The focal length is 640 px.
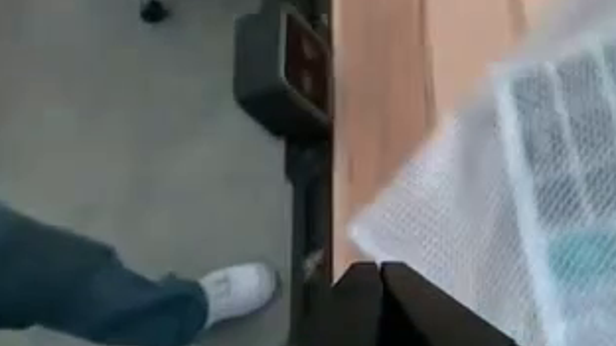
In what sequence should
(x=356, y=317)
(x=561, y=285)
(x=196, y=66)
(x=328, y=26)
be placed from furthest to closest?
(x=196, y=66) > (x=328, y=26) > (x=561, y=285) > (x=356, y=317)

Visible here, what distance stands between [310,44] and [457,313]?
0.231 meters

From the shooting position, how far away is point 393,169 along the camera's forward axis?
291 millimetres

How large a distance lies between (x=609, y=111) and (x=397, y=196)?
94mm

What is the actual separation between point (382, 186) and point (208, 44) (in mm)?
1518

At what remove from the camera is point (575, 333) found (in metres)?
0.232

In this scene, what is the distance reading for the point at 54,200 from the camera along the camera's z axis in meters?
1.767

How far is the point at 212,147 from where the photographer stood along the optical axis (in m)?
1.590

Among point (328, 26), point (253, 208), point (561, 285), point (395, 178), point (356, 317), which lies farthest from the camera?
point (253, 208)

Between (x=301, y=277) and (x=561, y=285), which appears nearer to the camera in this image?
(x=561, y=285)

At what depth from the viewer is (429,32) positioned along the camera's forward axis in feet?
1.017

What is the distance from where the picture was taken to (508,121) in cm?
27.5

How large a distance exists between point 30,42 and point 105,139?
58.3 centimetres

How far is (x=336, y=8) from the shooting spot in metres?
0.342

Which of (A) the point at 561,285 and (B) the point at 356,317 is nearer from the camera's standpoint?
(B) the point at 356,317

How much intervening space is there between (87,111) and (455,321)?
6.201 feet

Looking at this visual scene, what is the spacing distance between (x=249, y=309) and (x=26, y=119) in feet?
3.489

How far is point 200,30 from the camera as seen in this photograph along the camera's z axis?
1768mm

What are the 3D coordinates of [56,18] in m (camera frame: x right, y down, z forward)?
(-0.810, -0.495, 2.089)

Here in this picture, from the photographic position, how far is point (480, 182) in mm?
270

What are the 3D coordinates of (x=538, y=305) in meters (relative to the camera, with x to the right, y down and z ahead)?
(0.088, 0.050, 0.241)

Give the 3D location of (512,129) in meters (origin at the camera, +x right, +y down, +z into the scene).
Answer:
(0.087, -0.018, 0.273)

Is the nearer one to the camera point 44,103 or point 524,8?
point 524,8
